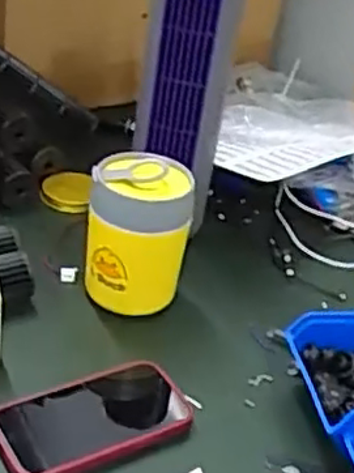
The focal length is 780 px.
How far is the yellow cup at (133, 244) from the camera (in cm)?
72.4
